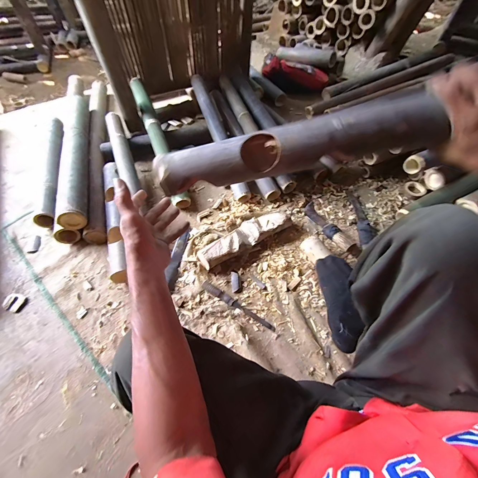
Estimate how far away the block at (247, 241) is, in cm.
86.3
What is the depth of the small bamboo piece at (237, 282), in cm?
80.2
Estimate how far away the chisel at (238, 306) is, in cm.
75.6
